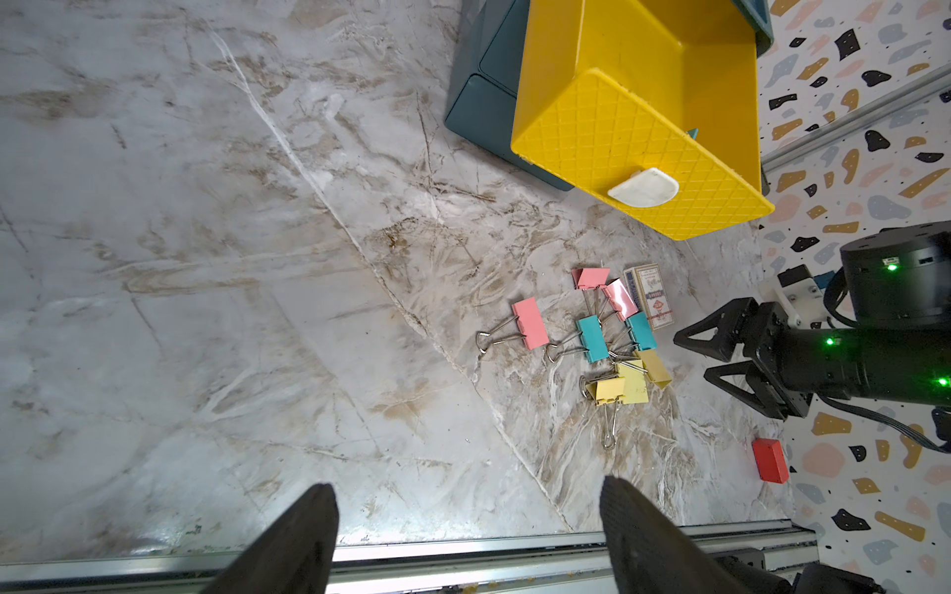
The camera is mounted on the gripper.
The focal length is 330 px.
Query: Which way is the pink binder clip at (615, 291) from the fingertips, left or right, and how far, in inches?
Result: Estimate: 7.7 in to the right.
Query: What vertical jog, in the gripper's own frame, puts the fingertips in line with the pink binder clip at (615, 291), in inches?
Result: It's 3.7 in down in the gripper's frame.
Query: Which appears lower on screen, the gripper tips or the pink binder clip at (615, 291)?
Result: The gripper tips are lower in the image.
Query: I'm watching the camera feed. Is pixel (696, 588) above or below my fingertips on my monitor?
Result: In the image, pixel (696, 588) is below the fingertips.
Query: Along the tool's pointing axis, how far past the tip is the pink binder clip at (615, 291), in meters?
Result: About 0.346 m along the axis.
